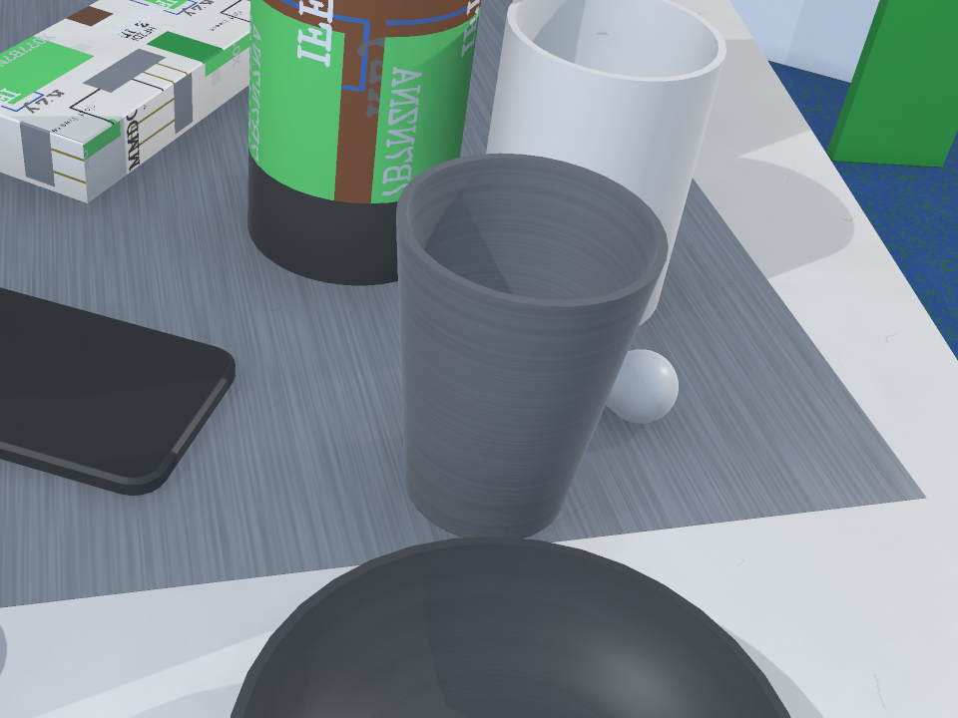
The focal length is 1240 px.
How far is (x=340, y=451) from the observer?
17.10 inches

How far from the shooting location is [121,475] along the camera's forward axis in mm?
401

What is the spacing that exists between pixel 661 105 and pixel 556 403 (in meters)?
0.13

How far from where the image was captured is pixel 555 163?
39.4 cm

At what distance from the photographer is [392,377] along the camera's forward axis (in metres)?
0.47

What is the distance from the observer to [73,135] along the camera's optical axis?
51.6 cm

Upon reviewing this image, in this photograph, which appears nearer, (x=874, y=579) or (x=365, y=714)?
(x=365, y=714)

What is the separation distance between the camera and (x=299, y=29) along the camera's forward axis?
0.45 meters

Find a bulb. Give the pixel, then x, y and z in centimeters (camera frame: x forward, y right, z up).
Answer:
(644, 387), at (44.8, 6.0, -1.0)

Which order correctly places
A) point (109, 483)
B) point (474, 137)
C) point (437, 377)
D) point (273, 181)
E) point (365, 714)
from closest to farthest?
point (365, 714), point (437, 377), point (109, 483), point (273, 181), point (474, 137)

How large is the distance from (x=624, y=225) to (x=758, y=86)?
1.183 feet

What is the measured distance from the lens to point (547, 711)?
357 mm

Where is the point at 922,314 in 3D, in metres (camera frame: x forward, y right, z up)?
(0.549, 0.196, 0.020)

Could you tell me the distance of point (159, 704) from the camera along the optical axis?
1.138 ft

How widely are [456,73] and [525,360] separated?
16.7 cm

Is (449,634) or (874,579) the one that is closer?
(449,634)

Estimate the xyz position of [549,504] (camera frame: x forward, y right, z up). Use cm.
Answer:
(40.6, 2.3, -4.8)

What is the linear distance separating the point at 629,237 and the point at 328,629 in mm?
150
